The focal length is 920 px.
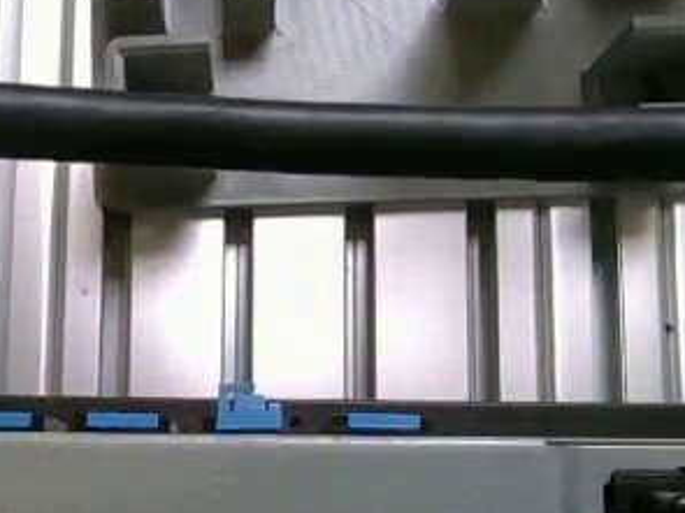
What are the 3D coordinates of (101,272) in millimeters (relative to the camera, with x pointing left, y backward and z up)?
(78, -291, -5)

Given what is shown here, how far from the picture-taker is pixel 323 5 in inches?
12.34

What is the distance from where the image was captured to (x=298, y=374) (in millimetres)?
291

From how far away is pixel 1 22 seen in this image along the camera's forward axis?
12.04 inches

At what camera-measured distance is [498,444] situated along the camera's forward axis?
0.121m

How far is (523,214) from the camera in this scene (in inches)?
12.33

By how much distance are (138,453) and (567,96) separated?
23.8 cm

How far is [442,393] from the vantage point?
29.5 centimetres

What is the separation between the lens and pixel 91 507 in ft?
0.367

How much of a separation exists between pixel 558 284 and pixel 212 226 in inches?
4.46

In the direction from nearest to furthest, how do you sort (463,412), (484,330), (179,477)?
(179,477)
(463,412)
(484,330)

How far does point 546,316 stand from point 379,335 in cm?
5.4

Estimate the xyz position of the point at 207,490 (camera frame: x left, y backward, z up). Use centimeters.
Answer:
(1.7, -11.4, -3.0)

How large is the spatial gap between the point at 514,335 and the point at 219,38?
13.6cm

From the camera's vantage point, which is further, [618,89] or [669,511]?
[618,89]

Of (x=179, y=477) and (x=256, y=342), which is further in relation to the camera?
(x=256, y=342)

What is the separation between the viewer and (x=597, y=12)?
12.82 inches

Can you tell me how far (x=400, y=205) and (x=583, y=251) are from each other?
0.200ft

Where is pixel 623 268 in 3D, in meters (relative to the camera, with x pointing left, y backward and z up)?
(-0.089, -0.313, -0.005)

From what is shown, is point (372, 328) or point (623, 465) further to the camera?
point (372, 328)

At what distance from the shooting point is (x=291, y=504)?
115mm

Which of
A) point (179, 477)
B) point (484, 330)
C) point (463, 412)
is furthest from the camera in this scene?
point (484, 330)

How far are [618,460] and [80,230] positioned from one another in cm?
21.2
